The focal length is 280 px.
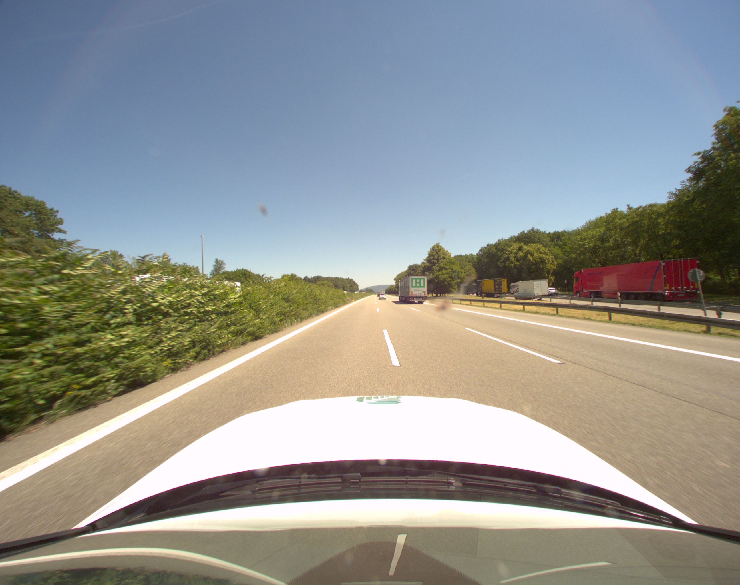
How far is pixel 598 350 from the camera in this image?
699 cm

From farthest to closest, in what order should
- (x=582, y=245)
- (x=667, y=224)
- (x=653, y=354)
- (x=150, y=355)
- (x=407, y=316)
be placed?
(x=582, y=245), (x=667, y=224), (x=407, y=316), (x=653, y=354), (x=150, y=355)

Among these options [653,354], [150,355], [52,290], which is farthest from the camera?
[653,354]

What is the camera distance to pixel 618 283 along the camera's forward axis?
31.1 m

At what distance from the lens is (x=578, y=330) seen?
10.5 m

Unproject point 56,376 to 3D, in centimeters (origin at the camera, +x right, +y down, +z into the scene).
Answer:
(-420, 111, 365)

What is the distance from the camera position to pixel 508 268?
79.7 meters

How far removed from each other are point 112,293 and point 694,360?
11.9 m

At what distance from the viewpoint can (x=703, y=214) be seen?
3036cm

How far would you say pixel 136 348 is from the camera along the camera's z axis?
487 cm

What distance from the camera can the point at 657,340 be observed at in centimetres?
830

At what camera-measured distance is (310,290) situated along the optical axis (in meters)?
20.3

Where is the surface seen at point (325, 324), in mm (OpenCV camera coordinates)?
(-2498, 1687, 13898)

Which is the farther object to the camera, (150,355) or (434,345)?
(434,345)

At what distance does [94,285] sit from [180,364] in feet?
6.76

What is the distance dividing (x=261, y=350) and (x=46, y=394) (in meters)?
4.21

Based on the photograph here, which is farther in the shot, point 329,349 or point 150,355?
point 329,349

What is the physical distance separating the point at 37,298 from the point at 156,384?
83.2 inches

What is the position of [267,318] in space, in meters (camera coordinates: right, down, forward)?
(-4.29, 1.06, 11.00)

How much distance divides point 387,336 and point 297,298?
7.18m

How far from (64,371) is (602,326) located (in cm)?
1621

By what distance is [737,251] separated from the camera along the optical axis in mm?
26942

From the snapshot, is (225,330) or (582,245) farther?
(582,245)
